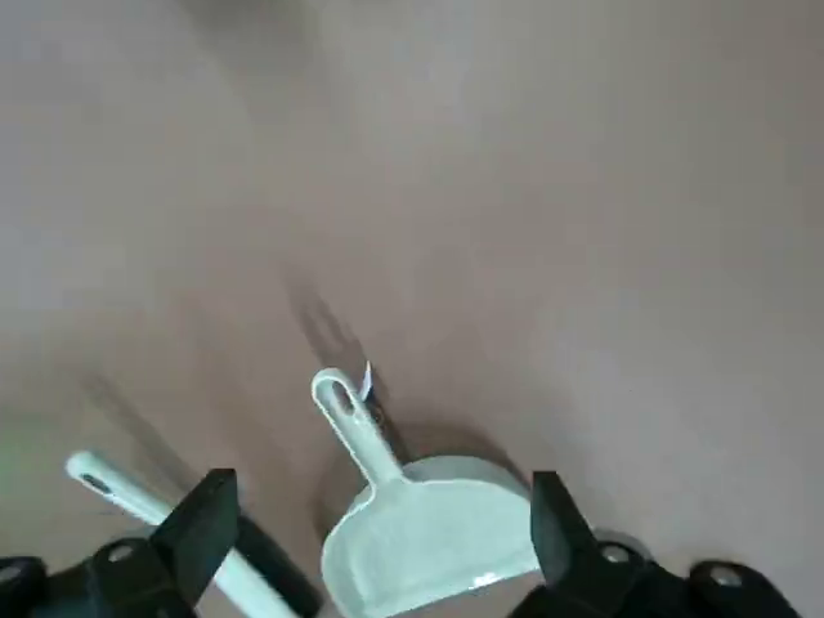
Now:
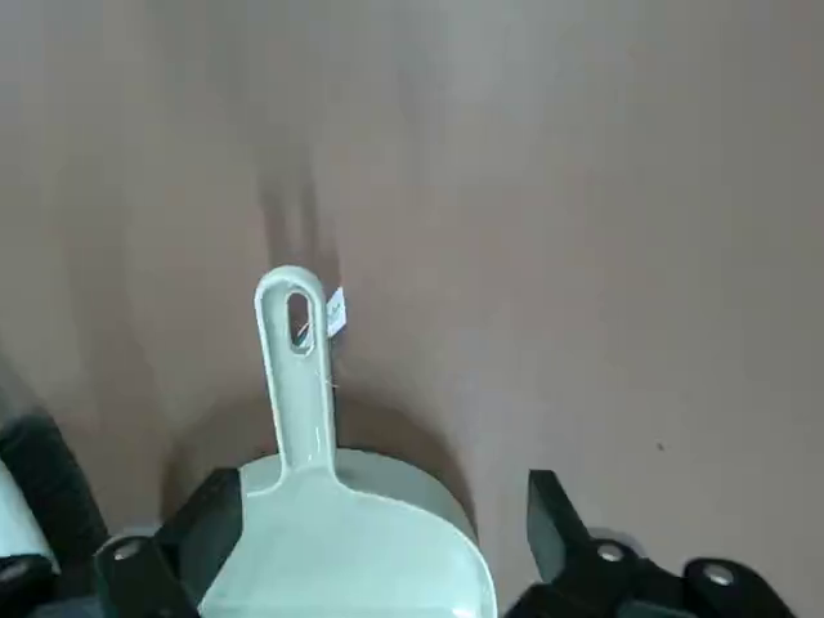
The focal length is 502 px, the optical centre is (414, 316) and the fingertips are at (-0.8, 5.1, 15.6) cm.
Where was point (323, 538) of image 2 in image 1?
[425, 522]
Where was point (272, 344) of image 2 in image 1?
[334, 417]
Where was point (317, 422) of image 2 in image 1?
[382, 451]
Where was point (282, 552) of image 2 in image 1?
[404, 540]
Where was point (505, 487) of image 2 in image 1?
[532, 449]
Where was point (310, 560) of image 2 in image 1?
[424, 540]
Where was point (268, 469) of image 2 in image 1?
[368, 488]
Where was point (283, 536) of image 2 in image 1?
[395, 532]
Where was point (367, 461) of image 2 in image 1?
[428, 463]
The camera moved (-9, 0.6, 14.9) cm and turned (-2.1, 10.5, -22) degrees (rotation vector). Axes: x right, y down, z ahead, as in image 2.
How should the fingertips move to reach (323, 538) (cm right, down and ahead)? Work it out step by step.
In image 1: (425, 522)
Lens distortion: small
With the camera's turn undone = (425, 522) rotated by (2.1, -10.5, 22) degrees = (259, 478)
Parallax in x = 259 - 323 = -64 px
Pixels from centre = 259 - 414 = -155 px
Depth = (focal length * move right - pixels from centre * move ahead) / parallax = (502 * (-9) - (-155) * 14.9) / (-64) = (-4518 - (-2309.5)) / (-64) = -2208.5 / (-64) = 34.5 cm
Right of the camera ~ -6.3 cm
Down from the camera ~ 15.4 cm
From the fingertips = (right, down, depth) - fingertips = (-6.3, 15.4, 34.5) - (-0.8, 5.1, 15.6) = (-5.5, 10.3, 18.9) cm
Between the fingers? no
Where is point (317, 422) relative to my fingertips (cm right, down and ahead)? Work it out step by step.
In image 1: (382, 451)
Lens distortion: small
With the camera's turn undone = (382, 451) rotated by (2.1, -10.5, 22) degrees = (243, 396)
Parallax in x = 243 - 317 = -74 px
Pixels from centre = 243 - 414 = -171 px
Depth = (focal length * move right - pixels from centre * move ahead) / parallax = (502 * (-9) - (-171) * 14.9) / (-74) = (-4518 - (-2547.9)) / (-74) = -1970.1 / (-74) = 26.6 cm
Right of the camera = (x - centre x) * depth / focal length = (317 - 414) * 26.6 / 502 = -5.1 cm
Down from the camera = (y - centre y) * depth / focal length = (422 - 316) * 26.6 / 502 = 5.6 cm
From the fingertips = (right, down, depth) - fingertips = (-5.1, 5.6, 26.6) - (-0.8, 5.1, 15.6) = (-4.3, 0.5, 11.0) cm
Between the fingers? no
